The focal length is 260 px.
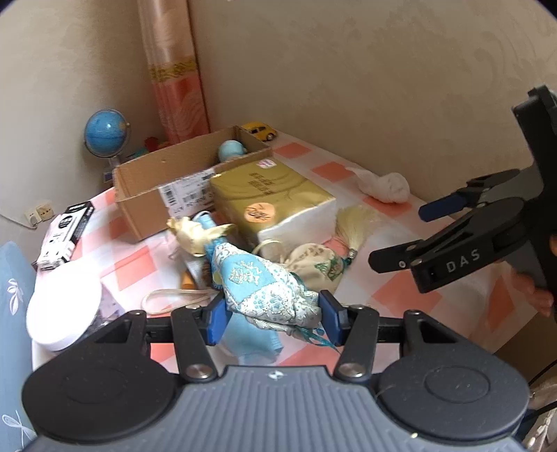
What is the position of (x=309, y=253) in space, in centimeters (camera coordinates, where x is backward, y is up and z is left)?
(-25.2, -2.0, -3.3)

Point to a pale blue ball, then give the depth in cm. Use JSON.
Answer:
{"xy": [231, 149], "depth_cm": 41.1}

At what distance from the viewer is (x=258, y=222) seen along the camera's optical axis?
0.242m

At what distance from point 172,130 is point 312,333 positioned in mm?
938

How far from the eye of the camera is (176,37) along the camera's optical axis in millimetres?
644

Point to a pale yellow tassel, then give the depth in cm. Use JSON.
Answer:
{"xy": [354, 222], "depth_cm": 30.7}

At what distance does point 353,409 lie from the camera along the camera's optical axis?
0.150ft

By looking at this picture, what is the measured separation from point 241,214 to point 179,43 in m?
0.811

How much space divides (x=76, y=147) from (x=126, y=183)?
0.938 meters

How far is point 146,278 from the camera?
0.279m

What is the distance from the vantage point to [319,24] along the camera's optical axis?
0.336m

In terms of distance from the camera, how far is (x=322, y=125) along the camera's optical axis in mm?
470

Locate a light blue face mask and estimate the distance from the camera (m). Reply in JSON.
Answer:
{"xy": [249, 339], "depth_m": 0.189}

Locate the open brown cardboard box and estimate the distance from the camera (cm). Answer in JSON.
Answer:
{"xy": [146, 184], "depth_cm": 40.4}

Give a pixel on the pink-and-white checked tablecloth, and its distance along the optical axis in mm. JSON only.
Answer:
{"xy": [389, 288], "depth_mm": 240}

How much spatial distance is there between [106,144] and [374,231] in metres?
1.069

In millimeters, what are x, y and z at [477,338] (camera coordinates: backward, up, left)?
(-178, -102, -196)

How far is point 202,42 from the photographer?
2.203ft

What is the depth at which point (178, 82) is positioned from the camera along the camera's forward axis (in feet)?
2.441

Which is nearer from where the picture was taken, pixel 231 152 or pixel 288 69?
pixel 231 152

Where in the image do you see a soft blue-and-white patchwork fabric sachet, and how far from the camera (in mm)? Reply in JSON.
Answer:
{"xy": [268, 288], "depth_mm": 137}

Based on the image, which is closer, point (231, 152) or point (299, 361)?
point (299, 361)

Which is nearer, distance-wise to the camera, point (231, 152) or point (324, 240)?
point (324, 240)
